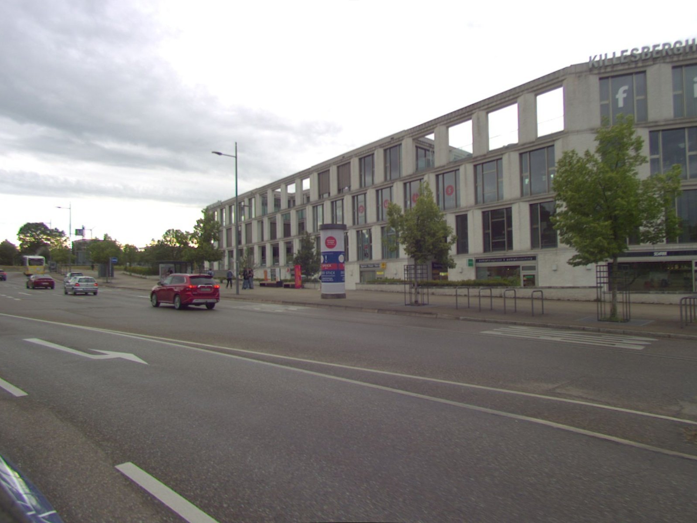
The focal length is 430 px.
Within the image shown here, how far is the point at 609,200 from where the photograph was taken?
46.3 feet

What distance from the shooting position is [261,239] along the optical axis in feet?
230

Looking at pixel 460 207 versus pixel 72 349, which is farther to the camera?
pixel 460 207

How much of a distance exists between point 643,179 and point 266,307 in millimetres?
17088

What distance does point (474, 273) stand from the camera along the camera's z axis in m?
36.0

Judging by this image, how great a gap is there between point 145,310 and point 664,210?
68.4 ft

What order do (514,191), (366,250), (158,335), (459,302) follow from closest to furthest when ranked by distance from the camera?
1. (158,335)
2. (459,302)
3. (514,191)
4. (366,250)

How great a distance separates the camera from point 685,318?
15047mm

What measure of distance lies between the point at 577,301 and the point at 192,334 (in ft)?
62.4

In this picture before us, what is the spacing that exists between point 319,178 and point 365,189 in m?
10.1

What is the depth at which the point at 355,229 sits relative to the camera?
160 ft

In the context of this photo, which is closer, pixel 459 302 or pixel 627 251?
pixel 627 251

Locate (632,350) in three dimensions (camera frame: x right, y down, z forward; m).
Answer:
(6.30, 1.91, 9.53)

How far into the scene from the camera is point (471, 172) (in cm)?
3637

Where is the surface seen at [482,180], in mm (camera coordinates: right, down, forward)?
(11119, -6556, 35824)

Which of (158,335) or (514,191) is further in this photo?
(514,191)

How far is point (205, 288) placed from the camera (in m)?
19.3

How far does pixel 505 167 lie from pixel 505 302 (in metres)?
15.9

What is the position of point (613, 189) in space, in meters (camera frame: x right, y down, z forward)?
(8.26, -2.17, 13.37)

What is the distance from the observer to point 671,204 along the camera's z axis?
13597 millimetres

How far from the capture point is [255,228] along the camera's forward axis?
229 ft

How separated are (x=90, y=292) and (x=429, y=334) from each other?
96.5 ft

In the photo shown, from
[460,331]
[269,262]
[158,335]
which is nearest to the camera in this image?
[158,335]
